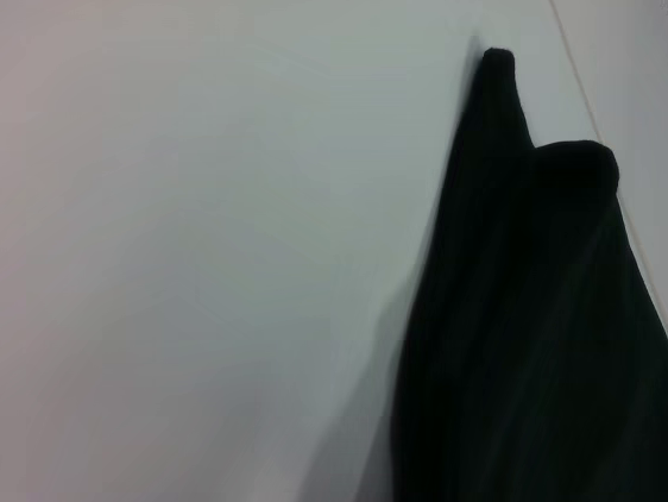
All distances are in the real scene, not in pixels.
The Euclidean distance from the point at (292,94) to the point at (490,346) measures 11.3 cm.
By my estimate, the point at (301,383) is 17.1 cm from the camera.
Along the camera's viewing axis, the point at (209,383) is 14.8 cm out.
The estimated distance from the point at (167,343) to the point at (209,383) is 1.4 cm.
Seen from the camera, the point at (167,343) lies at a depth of 14.0 cm.
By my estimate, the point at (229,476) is 15.1 cm from the camera.
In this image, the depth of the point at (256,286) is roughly 16.3 cm.
